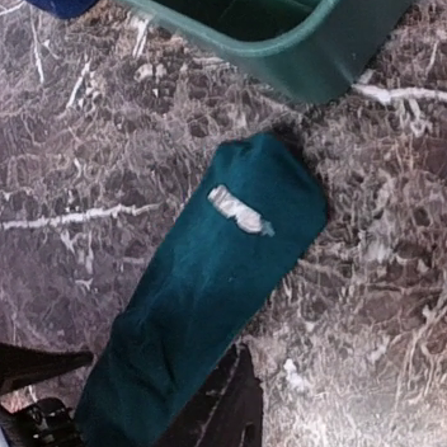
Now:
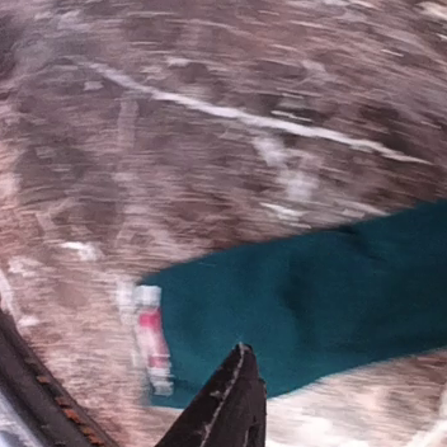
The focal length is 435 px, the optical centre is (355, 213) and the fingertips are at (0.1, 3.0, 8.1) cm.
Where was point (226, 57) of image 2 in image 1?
[34, 179]
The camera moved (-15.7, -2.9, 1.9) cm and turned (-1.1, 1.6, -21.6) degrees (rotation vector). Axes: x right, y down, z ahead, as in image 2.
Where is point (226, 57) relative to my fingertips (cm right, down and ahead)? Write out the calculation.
Same point in image 1: (34, 179)
Lens distortion: too large to triangulate
Estimated depth ~ 26.0 cm
Right of the camera ~ -8.3 cm
Down from the camera ~ -10.0 cm
From the fingertips = (right, down, depth) - fingertips = (-8.3, -10.0, 26.0) - (0.1, 3.0, 8.1) = (-8.4, -13.0, 17.9) cm
If I closed now, would that point be between the fingertips? no
